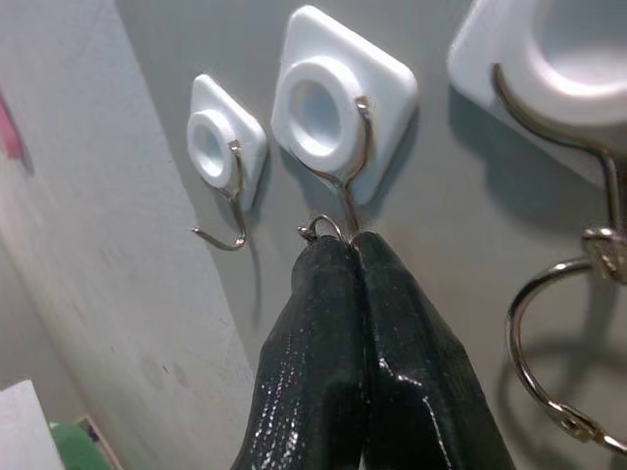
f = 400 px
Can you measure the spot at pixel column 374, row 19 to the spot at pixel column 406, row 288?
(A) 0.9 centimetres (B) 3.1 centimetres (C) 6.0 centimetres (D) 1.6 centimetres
C
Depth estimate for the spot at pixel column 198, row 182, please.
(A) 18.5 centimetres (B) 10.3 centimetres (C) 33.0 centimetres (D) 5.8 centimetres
A
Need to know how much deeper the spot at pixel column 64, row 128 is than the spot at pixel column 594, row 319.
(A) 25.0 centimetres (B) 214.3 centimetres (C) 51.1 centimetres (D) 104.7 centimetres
A
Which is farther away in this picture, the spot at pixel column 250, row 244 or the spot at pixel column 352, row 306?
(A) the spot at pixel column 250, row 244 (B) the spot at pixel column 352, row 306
A
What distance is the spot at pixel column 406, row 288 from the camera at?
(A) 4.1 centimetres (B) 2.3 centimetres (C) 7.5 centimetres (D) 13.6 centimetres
C
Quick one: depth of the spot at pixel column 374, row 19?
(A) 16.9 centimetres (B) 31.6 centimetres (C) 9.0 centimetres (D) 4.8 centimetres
C
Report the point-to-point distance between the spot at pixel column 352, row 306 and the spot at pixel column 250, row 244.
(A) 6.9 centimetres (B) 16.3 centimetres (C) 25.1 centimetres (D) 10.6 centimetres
D
